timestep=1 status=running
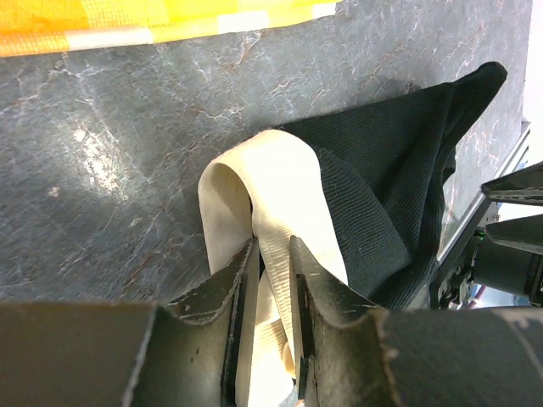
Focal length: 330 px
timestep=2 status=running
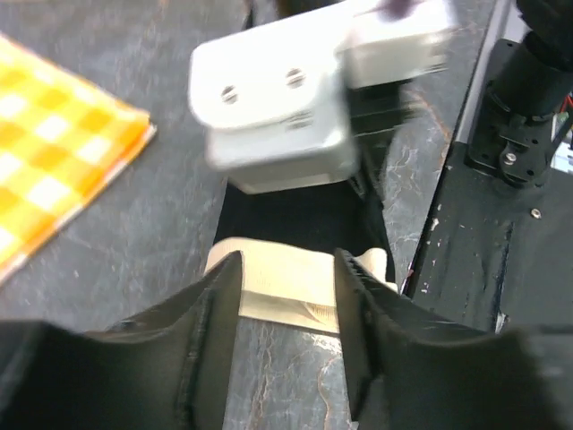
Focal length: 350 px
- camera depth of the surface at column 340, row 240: 249 mm
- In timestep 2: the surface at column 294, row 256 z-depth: 238 mm
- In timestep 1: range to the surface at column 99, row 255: 107 mm
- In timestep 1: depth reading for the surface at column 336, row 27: 169 mm
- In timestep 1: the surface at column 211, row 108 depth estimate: 127 mm
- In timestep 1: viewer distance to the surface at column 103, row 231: 107 mm
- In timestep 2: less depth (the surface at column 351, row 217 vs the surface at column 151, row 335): the surface at column 151, row 335
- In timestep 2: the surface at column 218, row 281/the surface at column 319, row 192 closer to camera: the surface at column 218, row 281
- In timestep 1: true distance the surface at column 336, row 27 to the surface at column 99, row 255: 152 mm
